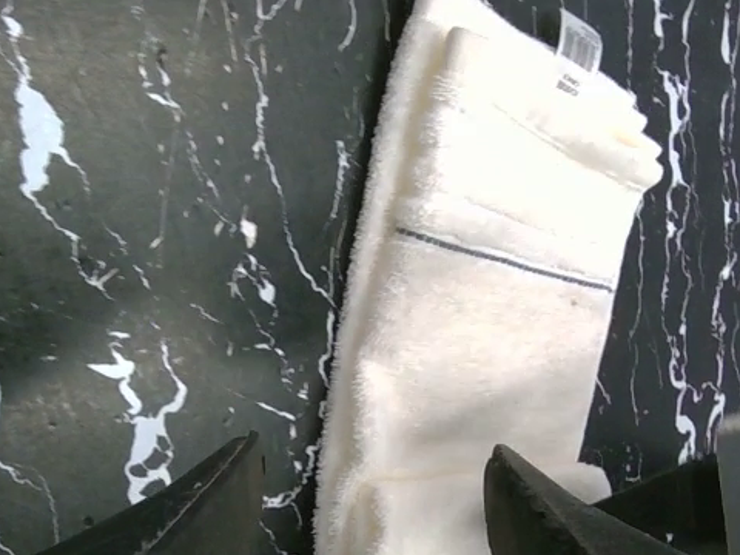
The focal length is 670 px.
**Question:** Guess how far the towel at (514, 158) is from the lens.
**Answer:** 26.8 cm

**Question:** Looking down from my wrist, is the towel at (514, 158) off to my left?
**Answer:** No

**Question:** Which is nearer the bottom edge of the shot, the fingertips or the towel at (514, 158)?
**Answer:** The fingertips

